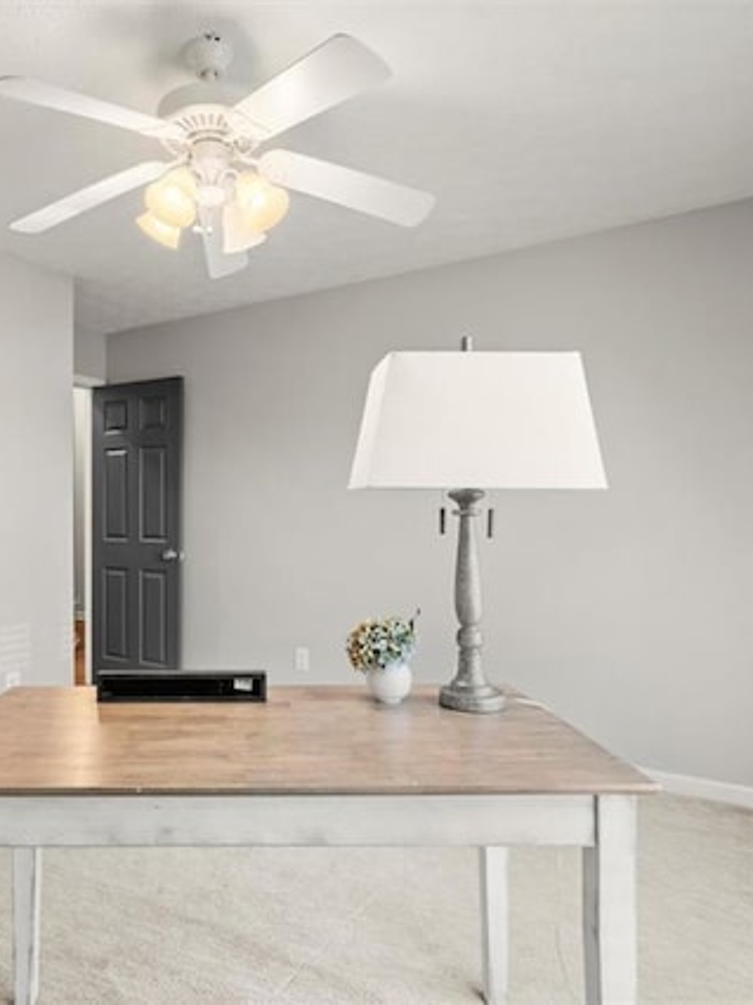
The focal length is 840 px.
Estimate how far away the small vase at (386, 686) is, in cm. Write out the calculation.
Edges: (366, 681), (413, 681)
True size ≈ 9.5 cm
Apparent size = 413 - 366 = 47 px
Depth = focal length × true size / apparent size = 840 × 9.5 / 47 = 169.8 cm
